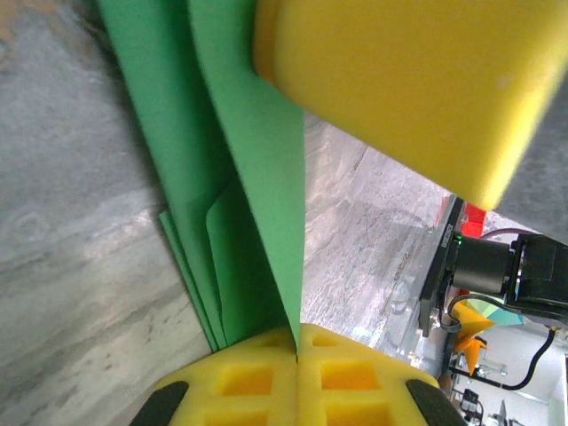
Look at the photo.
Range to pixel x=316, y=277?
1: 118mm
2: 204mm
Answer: 1
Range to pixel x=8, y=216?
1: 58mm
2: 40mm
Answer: 2
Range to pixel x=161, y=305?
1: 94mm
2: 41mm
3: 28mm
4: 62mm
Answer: 4
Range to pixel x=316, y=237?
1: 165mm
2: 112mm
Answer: 2
